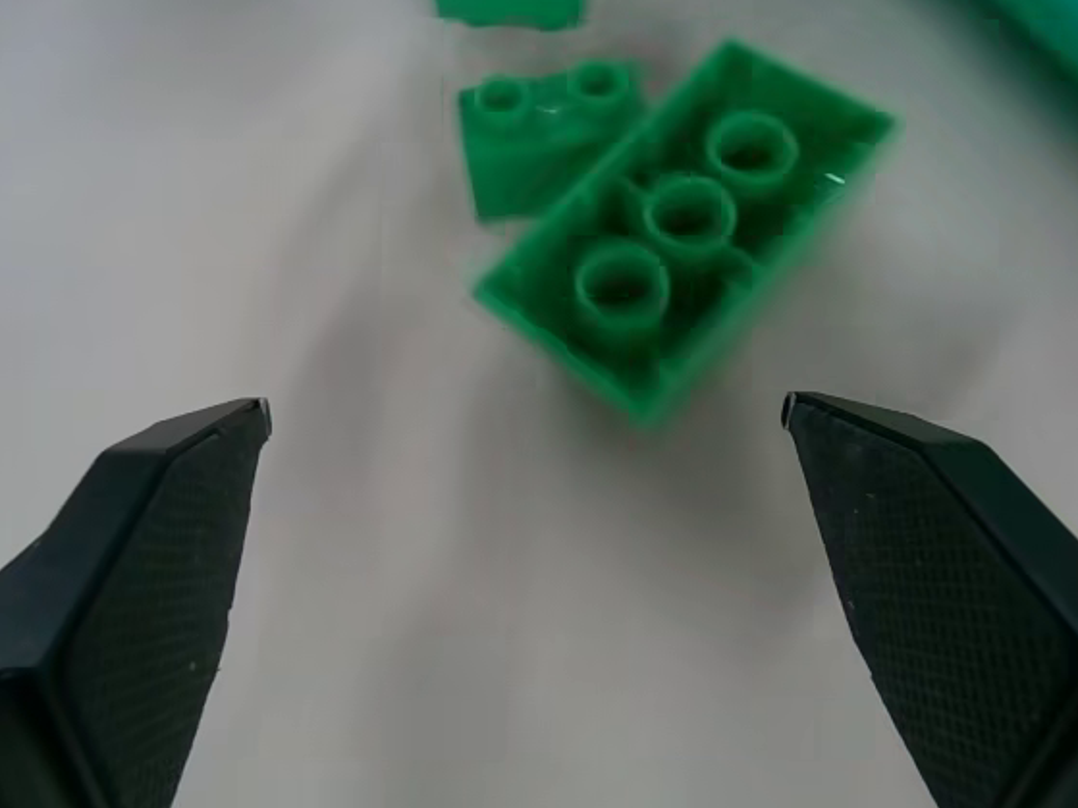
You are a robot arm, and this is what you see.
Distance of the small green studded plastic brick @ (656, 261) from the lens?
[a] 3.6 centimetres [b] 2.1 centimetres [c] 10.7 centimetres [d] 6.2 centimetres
c
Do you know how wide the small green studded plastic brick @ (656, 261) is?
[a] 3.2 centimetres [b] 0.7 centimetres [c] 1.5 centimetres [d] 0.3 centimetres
a
